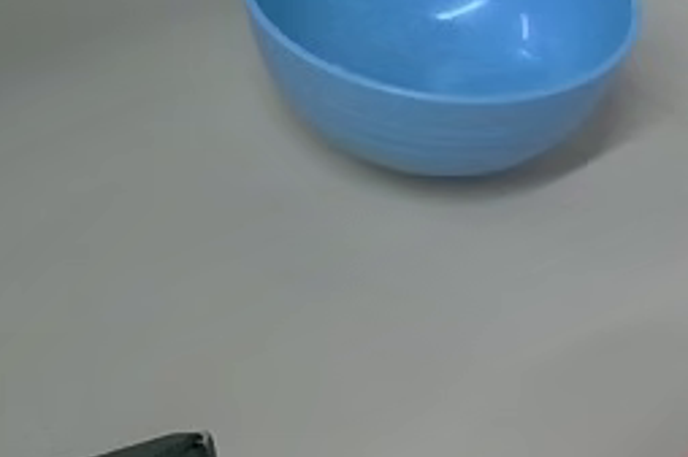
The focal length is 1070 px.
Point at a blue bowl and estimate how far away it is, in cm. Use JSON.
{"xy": [442, 28], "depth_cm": 40.8}
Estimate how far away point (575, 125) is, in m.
0.359
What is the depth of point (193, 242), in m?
0.333
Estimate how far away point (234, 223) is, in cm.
33.9
